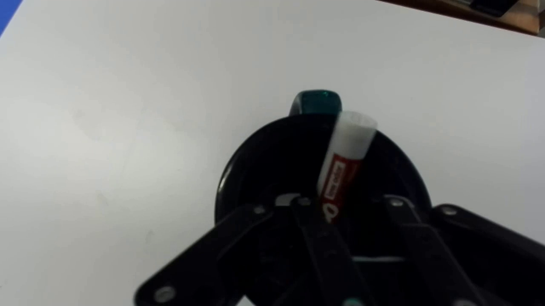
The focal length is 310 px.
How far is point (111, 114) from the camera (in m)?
0.244
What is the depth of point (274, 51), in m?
0.282
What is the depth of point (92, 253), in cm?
21.0
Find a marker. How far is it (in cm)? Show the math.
Position in the image: (354, 130)
Edge pixels: (324, 161), (357, 171)
Span in the image = √((357 - 324)² + (171 - 161)²) = 34 px
Real span ≈ 1.6 cm
Depth = focal length × real span / span in the image = 310 × 1.6 / 34 = 14.6 cm
